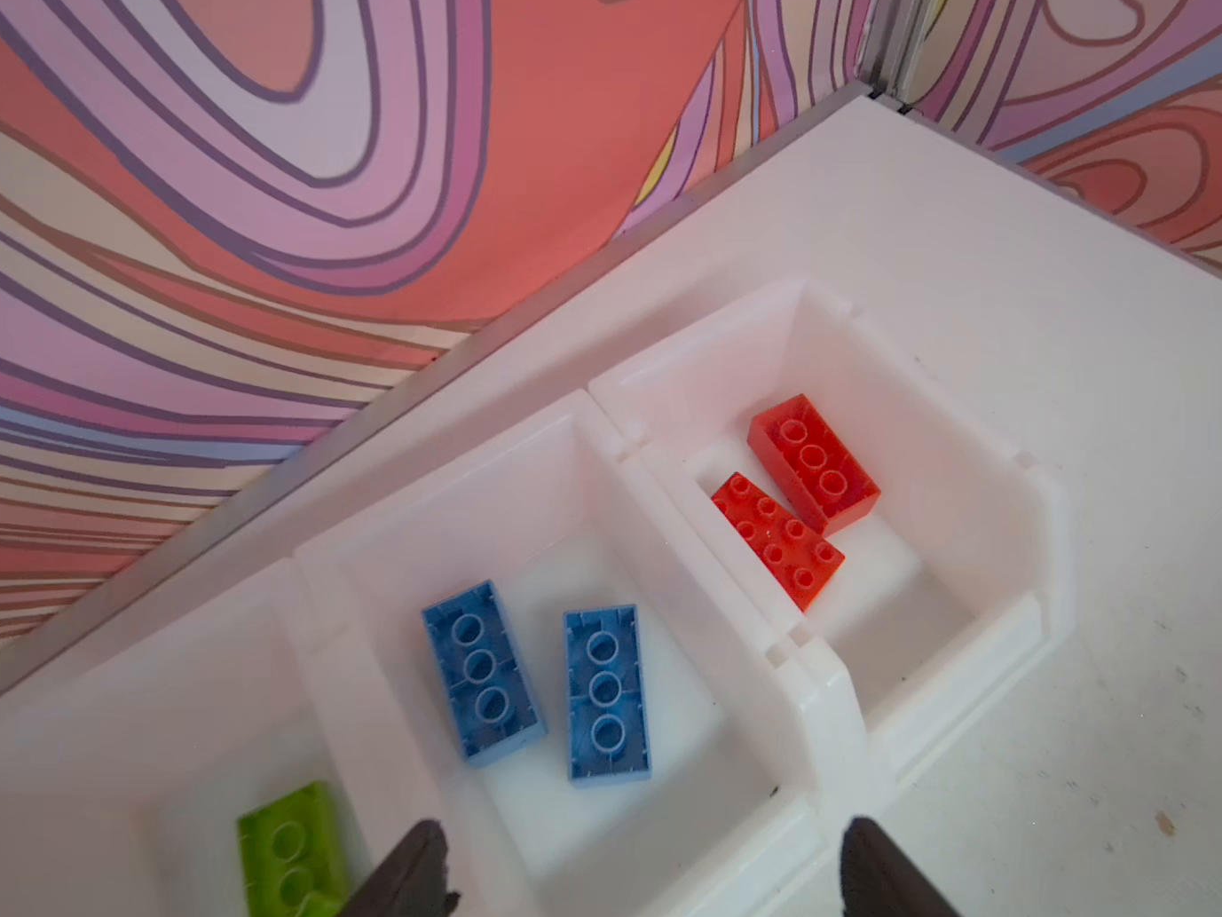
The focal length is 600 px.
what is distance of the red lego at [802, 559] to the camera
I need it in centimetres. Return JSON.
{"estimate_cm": 27.1}
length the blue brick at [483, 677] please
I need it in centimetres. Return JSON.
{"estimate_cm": 6.7}
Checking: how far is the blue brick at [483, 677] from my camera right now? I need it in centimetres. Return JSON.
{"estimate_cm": 24.5}
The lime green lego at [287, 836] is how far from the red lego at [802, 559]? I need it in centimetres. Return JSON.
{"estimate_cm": 23.2}
